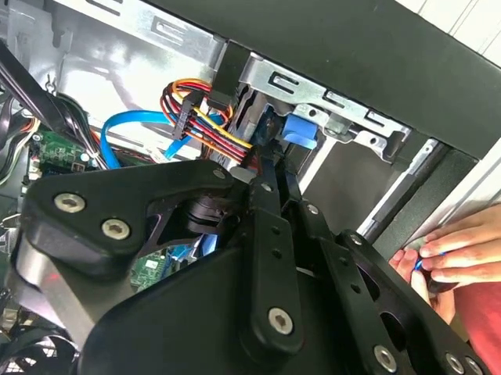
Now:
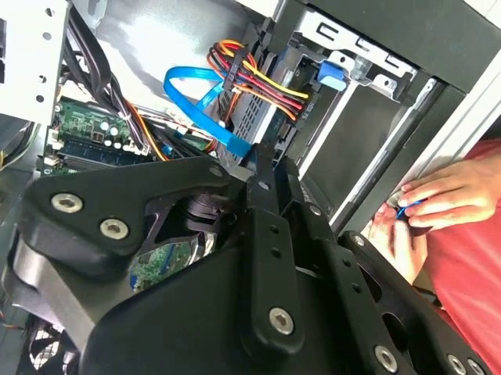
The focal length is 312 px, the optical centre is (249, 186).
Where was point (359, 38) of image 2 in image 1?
[327, 91]
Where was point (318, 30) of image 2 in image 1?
[272, 81]
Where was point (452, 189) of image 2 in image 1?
[483, 242]
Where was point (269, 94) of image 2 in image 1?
[227, 148]
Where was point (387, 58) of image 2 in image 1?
[367, 115]
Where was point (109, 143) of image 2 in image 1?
hidden
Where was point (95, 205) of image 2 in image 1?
on the gripper
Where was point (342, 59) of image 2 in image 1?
[312, 113]
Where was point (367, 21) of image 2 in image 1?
[334, 72]
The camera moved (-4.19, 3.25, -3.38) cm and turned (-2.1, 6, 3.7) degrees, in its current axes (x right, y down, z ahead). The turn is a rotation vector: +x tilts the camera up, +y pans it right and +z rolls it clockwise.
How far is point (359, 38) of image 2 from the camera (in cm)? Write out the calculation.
Same point in image 1: (327, 91)
Lens distortion: small
With the camera's turn undone = (327, 91) rotated by (2.1, -6, -3.7) degrees = (287, 77)
Disparity in x = 287 − 359 = -72 px
Pixels from centre = 287 − 249 = 38 px
Depth = (focal length × move right − pixels from centre × move ahead) ÷ disparity = (312 × (-4.19) − 38 × (-3.38)) ÷ (-72) = (-1307.28 − (-128.44)) ÷ (-72) = -1178.84 ÷ (-72) = 16.4 cm
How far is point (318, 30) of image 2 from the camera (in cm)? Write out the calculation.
Same point in image 1: (272, 81)
Lens distortion: small
With the camera's turn undone = (272, 81) rotated by (2.1, -6, -3.7) degrees = (232, 68)
Disparity in x = 232 − 318 = -86 px
Pixels from centre = 232 − 249 = -17 px
Depth = (focal length × move right − pixels from centre × move ahead) ÷ disparity = (312 × (-4.19) − (-17) × (-3.38)) ÷ (-86) = (-1307.28 − 57.46) ÷ (-86) = -1364.74 ÷ (-86) = 15.9 cm
